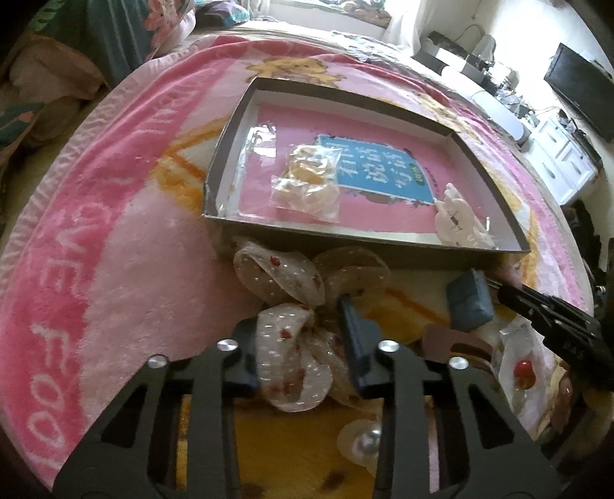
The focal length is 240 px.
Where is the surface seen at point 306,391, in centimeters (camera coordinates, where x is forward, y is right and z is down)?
(8.5, 0.0, 6.1)

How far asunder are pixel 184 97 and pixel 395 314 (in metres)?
0.355

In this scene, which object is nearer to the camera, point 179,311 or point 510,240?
point 179,311

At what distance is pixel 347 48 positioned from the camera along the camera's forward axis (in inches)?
26.89

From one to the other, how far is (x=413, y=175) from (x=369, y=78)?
1.247ft

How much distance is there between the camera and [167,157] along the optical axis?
0.612 feet

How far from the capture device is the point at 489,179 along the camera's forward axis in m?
0.233

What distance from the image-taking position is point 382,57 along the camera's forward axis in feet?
2.101

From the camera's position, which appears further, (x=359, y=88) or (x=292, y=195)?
(x=359, y=88)

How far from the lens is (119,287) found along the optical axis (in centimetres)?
11.3

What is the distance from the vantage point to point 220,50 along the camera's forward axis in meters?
0.355

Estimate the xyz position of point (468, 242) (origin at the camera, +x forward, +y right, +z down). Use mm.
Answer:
(168, 138, -2)

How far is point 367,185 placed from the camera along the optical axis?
0.204m

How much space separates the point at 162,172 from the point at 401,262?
0.682 ft

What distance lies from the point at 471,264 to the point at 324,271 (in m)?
0.139

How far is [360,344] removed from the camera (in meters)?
0.080

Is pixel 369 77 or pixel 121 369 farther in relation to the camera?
pixel 369 77

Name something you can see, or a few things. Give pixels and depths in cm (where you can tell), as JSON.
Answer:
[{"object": "fleecy pink blanket", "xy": [123, 245], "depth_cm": 12.9}, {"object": "tray", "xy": [225, 153], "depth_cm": 15.3}, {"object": "blue packet", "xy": [470, 303], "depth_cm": 13.5}, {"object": "bagged yellow hoops", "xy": [307, 182]}, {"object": "dotted ribbon bow", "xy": [296, 306], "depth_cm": 10.3}]
